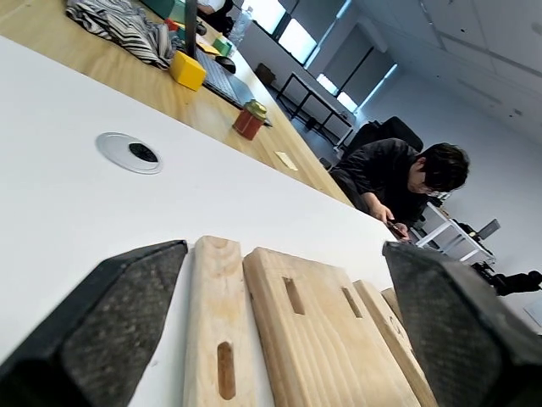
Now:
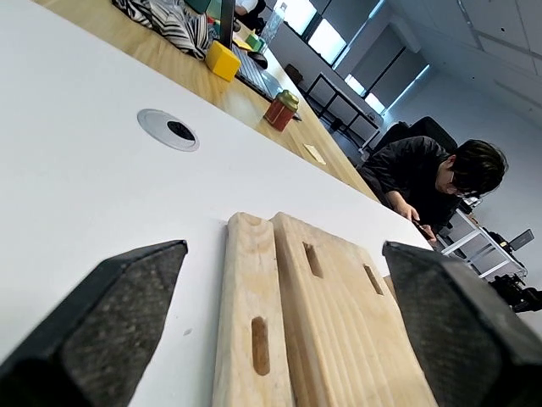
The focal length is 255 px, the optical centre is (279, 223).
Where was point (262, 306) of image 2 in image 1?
[229, 330]
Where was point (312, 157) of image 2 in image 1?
[284, 164]
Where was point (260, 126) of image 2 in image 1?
[229, 137]
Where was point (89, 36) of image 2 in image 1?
[42, 58]
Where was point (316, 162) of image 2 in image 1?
[287, 169]
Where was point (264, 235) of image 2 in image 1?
[231, 257]
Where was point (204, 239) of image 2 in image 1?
hidden
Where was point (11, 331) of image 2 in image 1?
out of view
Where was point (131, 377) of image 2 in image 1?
on the gripper
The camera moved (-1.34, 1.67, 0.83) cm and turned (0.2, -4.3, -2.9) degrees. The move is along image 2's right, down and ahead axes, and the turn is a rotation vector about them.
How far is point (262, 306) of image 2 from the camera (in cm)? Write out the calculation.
Match in image 1: (229, 330)
Lens distortion: small
Without the rotation = (229, 330) rotated by (-0.2, 4.3, 2.9) degrees = (243, 328)
Parallax in y = 328 - 306 = 22 px
Pixels from centre = 328 - 223 = 105 px
Depth = (focal length * move down - pixels from centre * move ahead) / parallax = (255 * 1.67 - 105 * 0.83) / 22 = (425.85 - 87.15) / 22 = 338.7 / 22 = 15.4 cm
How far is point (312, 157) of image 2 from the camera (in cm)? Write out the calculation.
Match in image 1: (284, 164)
Lens distortion: small
Without the rotation = (284, 164) rotated by (-0.2, 4.3, 2.9) degrees = (306, 165)
Parallax in y = 165 - 157 = 8 px, too small to triangulate
Estimated depth ~ 56.0 cm
